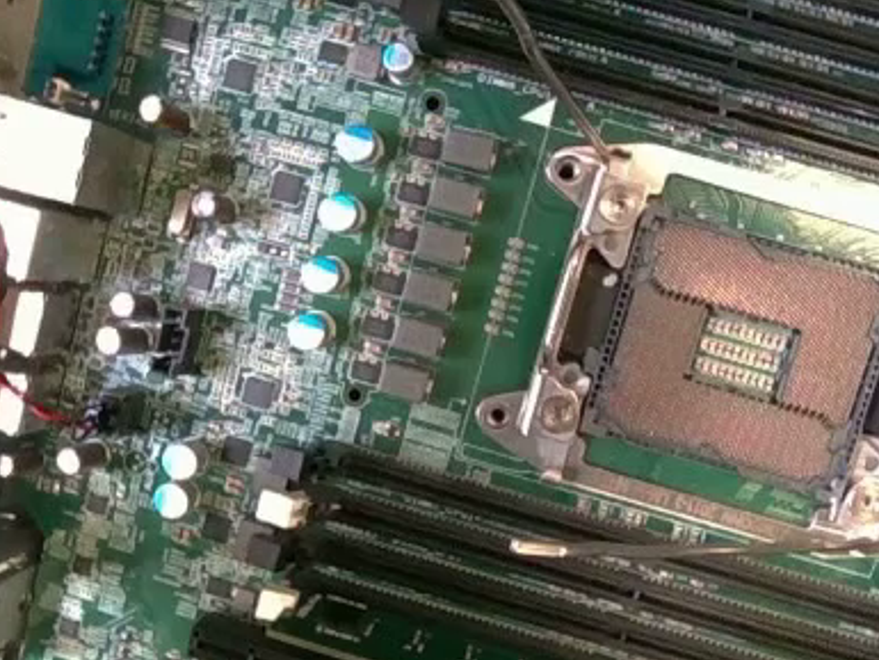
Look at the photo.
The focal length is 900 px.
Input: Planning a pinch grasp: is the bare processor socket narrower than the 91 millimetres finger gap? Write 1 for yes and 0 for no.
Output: 1
